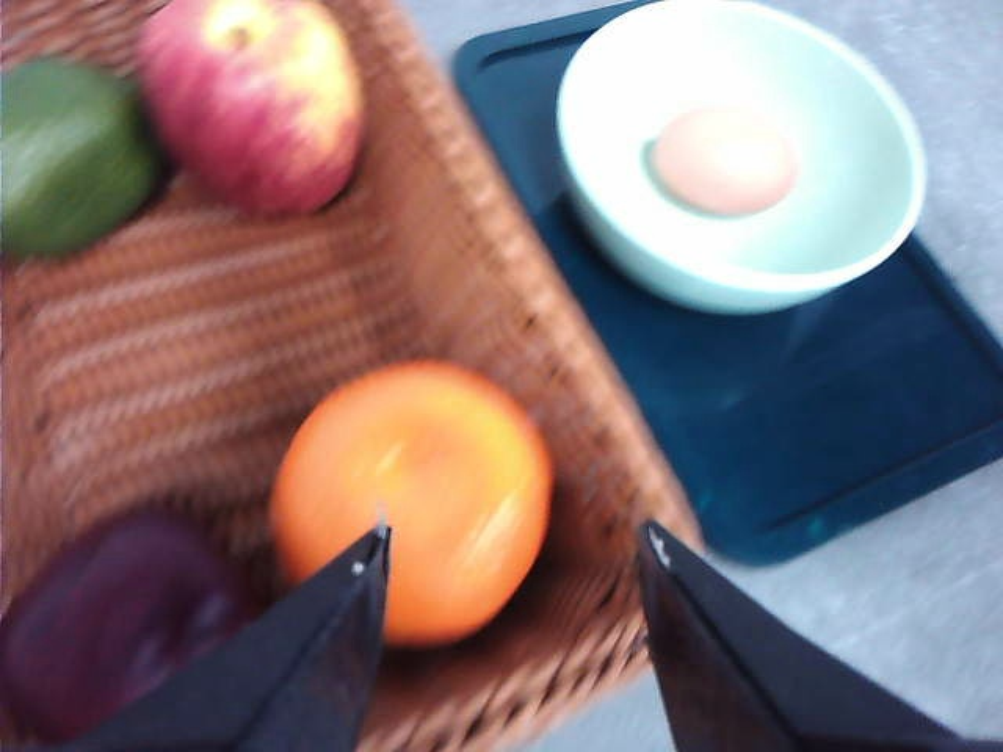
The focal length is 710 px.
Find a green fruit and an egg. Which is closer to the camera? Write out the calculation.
Green fruit: at (63, 151), depth ~ 22.8 cm
Egg: at (723, 160), depth ~ 32.3 cm
Comparison: 22.8 < 32.3
Closer: green fruit
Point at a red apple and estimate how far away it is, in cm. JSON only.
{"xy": [259, 97], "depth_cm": 22.5}
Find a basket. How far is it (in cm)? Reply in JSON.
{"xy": [470, 281], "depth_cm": 24.1}
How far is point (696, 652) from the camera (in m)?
0.095
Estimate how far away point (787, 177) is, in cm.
31.7
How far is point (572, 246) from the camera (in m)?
0.309
